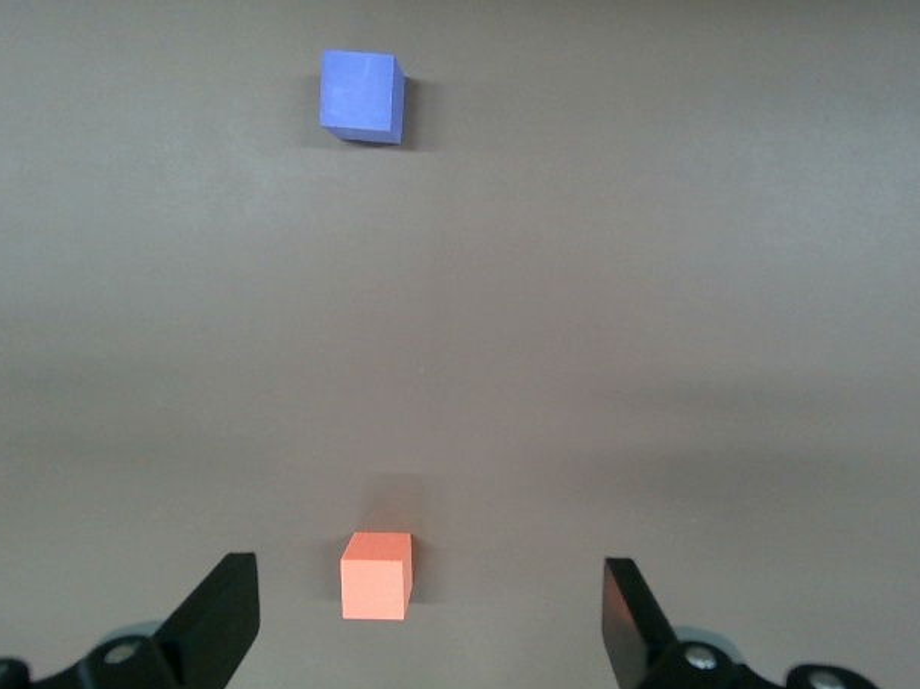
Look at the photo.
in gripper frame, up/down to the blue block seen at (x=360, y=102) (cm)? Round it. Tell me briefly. You need 23 centimeters up.
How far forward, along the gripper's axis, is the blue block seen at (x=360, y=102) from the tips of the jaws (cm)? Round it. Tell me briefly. 35 centimeters more.
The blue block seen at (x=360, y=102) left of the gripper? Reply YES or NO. YES.
